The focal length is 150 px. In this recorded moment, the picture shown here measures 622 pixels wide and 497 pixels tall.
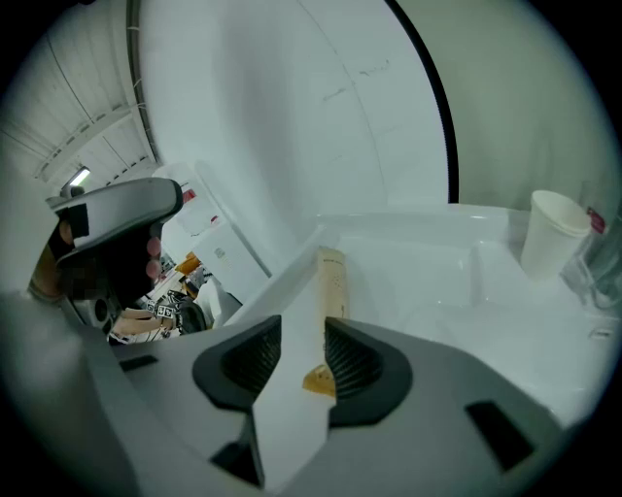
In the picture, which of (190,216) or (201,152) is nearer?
(201,152)

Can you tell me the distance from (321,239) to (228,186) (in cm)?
53.4

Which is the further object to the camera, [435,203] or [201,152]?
[201,152]

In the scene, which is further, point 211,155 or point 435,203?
point 211,155

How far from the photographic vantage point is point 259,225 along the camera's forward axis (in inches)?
24.09

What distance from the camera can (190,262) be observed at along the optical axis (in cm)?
114.7

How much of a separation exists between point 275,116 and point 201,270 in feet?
4.493

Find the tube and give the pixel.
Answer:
(332, 276)

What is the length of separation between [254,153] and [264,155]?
4.7 cm

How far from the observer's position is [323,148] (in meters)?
0.230

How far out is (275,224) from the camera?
1.700 feet

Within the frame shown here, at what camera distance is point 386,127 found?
0.151 metres

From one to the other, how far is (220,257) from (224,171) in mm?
488

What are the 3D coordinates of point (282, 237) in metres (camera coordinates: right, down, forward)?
(-0.102, -0.033, 0.546)

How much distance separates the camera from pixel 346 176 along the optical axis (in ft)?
0.791

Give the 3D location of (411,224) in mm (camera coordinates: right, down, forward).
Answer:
(147, -31, 185)

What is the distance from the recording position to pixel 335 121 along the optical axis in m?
0.185

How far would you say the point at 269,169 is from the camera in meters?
0.349
